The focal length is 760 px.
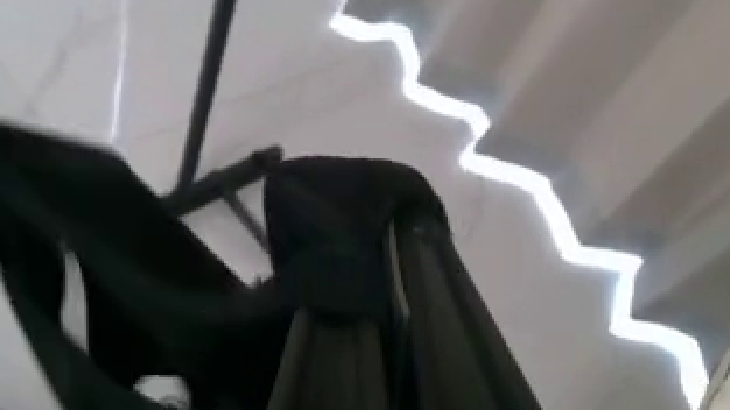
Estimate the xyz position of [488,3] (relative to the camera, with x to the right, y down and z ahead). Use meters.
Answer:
(0.205, -0.341, 1.324)

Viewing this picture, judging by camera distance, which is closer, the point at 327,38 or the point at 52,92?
the point at 52,92

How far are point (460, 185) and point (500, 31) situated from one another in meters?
0.275

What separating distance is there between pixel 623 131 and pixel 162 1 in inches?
33.45

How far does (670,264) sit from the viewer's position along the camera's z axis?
127.1 centimetres

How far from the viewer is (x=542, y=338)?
4.189 feet

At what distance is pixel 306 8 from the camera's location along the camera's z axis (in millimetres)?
1521

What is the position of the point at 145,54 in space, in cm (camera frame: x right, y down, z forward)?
(-39.2, -26.8, 134.2)

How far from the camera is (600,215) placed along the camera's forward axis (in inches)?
51.69

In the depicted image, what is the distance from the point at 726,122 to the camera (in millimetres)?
1115

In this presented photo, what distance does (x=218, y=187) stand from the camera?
3.985 feet

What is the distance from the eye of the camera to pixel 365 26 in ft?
5.007

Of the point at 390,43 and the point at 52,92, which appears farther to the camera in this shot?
the point at 390,43

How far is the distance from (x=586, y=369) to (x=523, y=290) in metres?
0.165

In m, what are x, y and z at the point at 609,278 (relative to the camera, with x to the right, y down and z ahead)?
(0.428, 0.130, 1.370)

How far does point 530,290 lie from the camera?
4.347ft

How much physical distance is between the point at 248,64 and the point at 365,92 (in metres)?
0.224

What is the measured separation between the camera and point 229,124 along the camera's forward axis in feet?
4.323

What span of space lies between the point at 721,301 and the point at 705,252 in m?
0.082

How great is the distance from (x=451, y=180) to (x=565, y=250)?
23.8 centimetres
